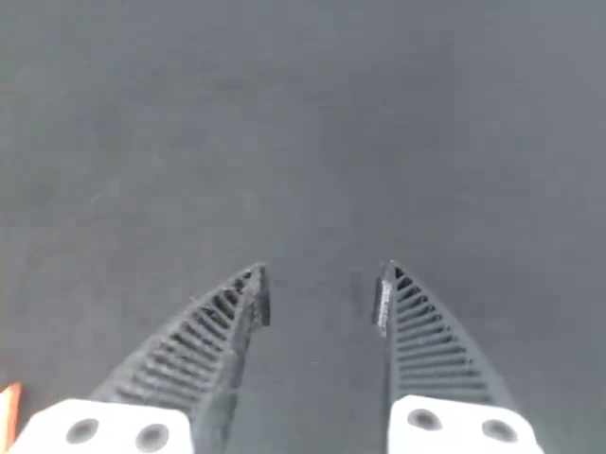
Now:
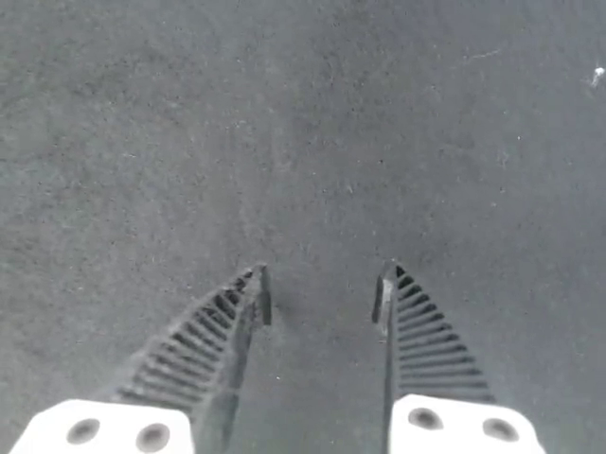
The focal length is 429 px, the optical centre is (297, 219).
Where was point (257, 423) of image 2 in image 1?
[320, 396]
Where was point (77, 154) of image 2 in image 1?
[198, 137]
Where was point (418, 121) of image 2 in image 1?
[484, 142]
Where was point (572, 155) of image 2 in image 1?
out of view
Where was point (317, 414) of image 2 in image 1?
[376, 394]
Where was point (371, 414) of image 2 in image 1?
hidden
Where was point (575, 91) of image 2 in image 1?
out of view
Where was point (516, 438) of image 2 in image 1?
on the gripper
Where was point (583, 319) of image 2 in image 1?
out of view
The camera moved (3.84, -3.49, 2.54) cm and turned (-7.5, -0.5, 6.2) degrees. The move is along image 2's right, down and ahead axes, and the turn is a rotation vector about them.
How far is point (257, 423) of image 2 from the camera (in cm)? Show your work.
In image 1: (320, 396)
Lens distortion: small
With the camera's turn undone = (320, 396) rotated by (7.5, 0.5, -6.2) degrees = (338, 330)
Shift in y = 330 - 423 = -93 px
Pixels from centre = 330 - 219 = 111 px
Depth = (focal length * move down - pixels from centre * move ahead) / shift = (429 * (-3.49) - 111 * 2.54) / (-93) = (-1497.21 - 281.94) / (-93) = -1779.15 / (-93) = 19.1 cm
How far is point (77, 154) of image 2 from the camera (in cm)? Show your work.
In image 1: (198, 137)
Lens distortion: small
With the camera's turn undone = (198, 137) rotated by (7.5, 0.5, -6.2) degrees = (187, 89)
Shift in x = 187 - 77 = 110 px
Pixels from centre = 187 - 297 = -110 px
Depth = (focal length * move right - pixels from centre * move ahead) / shift = (429 * 3.84 - (-110) * 2.54) / 110 = (1647.36 - (-279.4)) / 110 = 1926.76 / 110 = 17.5 cm
